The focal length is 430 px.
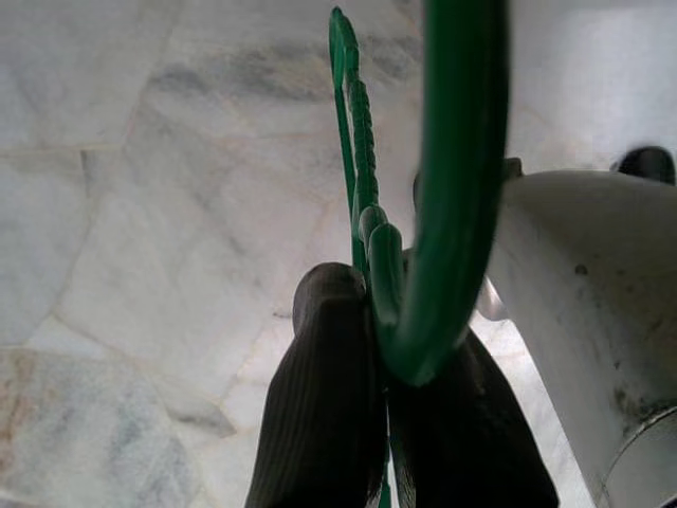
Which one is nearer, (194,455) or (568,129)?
(568,129)

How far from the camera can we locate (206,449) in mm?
745

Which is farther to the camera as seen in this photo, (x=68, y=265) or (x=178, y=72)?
(x=68, y=265)

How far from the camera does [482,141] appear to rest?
0.063 m

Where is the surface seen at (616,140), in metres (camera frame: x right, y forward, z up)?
(0.354, 0.552, 0.146)

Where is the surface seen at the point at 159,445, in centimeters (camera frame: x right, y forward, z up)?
(-32.0, 75.1, -33.5)

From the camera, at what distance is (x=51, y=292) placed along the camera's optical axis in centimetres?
70.5

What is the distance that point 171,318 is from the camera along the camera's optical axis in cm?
69.2

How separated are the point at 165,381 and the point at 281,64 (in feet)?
1.762

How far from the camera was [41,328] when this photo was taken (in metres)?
0.722

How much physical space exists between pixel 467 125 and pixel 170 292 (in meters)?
0.688

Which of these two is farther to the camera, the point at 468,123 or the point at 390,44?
the point at 390,44

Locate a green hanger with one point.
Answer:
(451,191)

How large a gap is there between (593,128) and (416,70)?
0.242 meters

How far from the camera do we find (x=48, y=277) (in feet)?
2.298

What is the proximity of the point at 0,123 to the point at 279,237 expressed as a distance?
464mm

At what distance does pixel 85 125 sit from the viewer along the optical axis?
64.0cm

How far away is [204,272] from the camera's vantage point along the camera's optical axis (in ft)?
2.191
